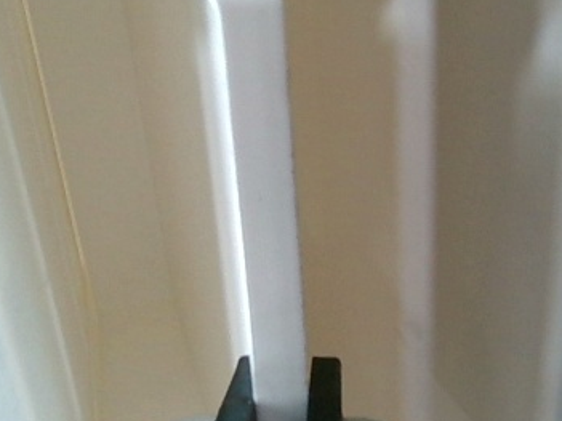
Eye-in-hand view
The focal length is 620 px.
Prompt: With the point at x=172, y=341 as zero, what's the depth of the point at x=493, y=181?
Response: about -15.3 centimetres

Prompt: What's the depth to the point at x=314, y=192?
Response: about 29.6 centimetres

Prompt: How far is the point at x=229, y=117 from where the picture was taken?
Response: about 11.7 centimetres

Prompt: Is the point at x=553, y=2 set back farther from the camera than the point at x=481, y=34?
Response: nope

